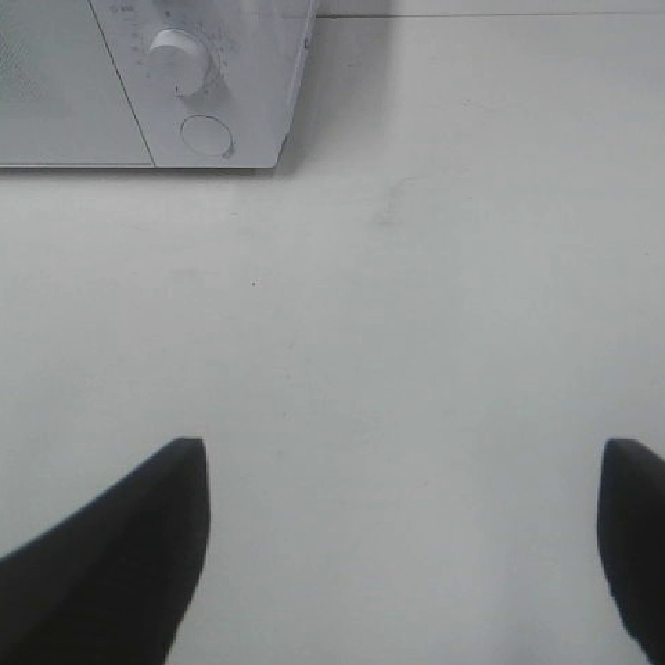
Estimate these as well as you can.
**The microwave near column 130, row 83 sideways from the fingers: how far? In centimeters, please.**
The lateral offset of the microwave near column 130, row 83 from the gripper fingertips is 17.6cm left.

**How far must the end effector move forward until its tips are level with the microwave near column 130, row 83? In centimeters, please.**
Counting only the direction the gripper points, the microwave near column 130, row 83 is ahead of the jaw tips by 39.0cm.

